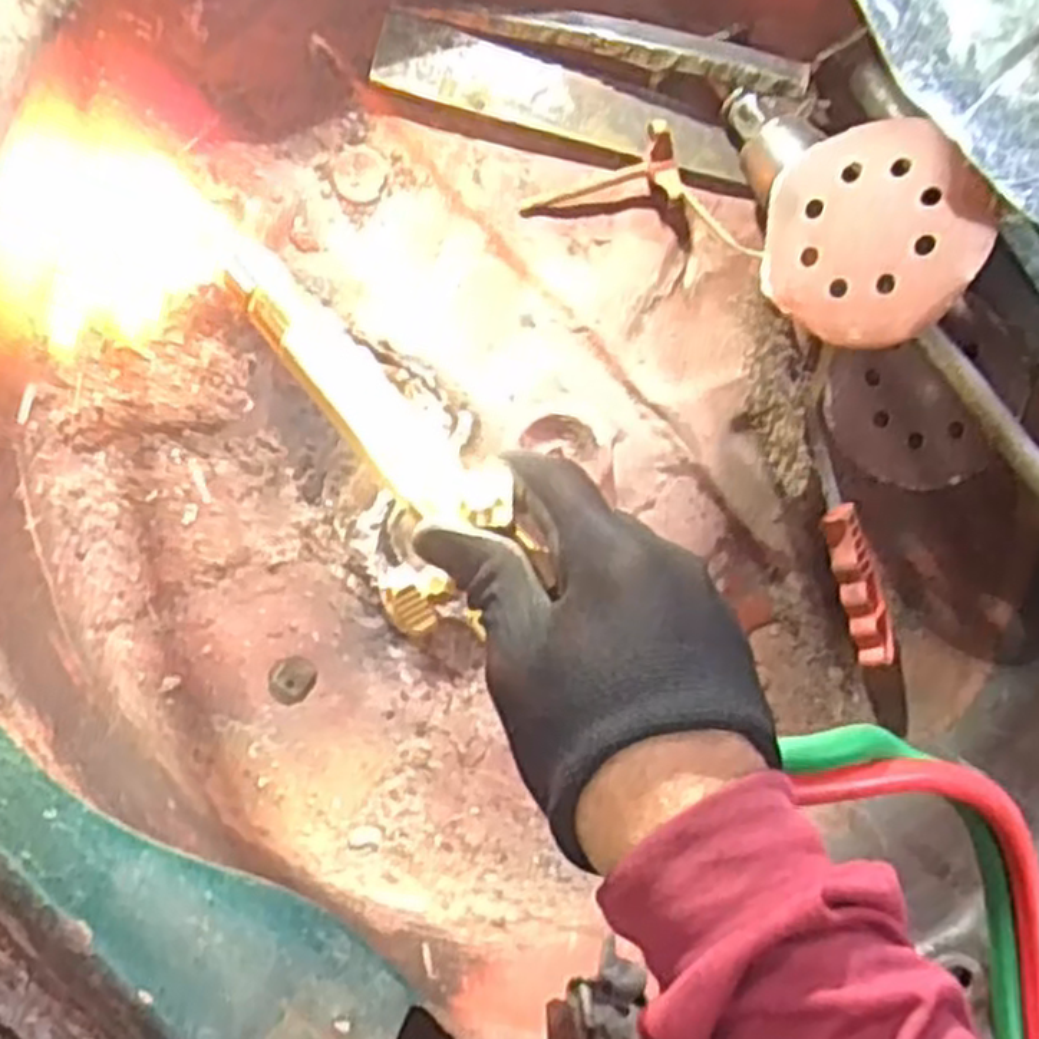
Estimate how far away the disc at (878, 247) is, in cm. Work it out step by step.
Endpoints: (765, 233), (997, 233)
Actual size ≈ 11.8 cm
Apparent size = 997 − 765 = 232 px
Focal length ≈ 1070 px
Depth = focal length × actual size ÷ apparent size = 1070 × 11.8 ÷ 232 = 54.4 cm
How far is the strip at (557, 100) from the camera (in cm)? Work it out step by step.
Endpoints: (375, 46), (741, 170)
Actual size ≈ 21.5 cm
Apparent size = √((741 − 375)² + (170 − 46)²) = 386 px
Depth = focal length × actual size ÷ apparent size = 1070 × 21.5 ÷ 386 = 59.6 cm
